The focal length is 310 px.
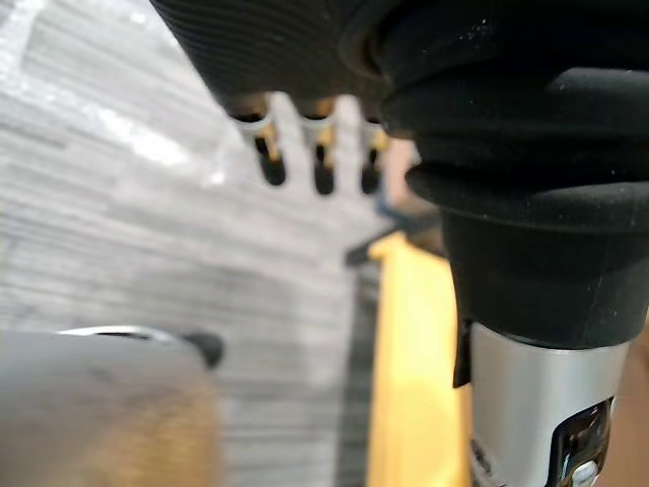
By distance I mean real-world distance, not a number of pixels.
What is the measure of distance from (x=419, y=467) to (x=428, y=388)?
0.348 ft

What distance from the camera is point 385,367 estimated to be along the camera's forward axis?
478 mm

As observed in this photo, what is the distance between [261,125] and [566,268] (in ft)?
0.41

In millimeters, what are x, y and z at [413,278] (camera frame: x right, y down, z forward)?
(137, 42, 529)

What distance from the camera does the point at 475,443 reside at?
0.08m

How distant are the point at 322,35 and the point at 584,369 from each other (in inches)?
3.58

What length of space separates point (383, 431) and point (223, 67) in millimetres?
481

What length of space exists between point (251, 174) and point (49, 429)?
597mm

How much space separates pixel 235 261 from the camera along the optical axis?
0.56 m

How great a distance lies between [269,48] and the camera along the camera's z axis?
7.7 centimetres

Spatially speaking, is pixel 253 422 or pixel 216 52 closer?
pixel 216 52

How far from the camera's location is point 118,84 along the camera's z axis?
525 mm

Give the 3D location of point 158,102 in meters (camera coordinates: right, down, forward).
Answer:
(-0.319, -0.275, 0.554)

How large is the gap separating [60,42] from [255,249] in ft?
1.51

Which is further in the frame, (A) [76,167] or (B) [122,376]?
(A) [76,167]

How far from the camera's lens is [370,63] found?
0.227 ft

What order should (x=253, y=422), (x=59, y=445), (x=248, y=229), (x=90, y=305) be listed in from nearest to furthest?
(x=59, y=445) → (x=90, y=305) → (x=253, y=422) → (x=248, y=229)

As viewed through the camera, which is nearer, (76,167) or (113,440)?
(113,440)

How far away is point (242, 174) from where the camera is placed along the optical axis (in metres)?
0.61

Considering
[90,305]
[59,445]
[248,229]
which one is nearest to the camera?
[59,445]

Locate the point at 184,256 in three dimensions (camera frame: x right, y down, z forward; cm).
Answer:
(-25.3, 0.3, 51.4)

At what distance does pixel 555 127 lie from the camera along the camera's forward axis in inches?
1.72

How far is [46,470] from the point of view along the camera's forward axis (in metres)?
0.07
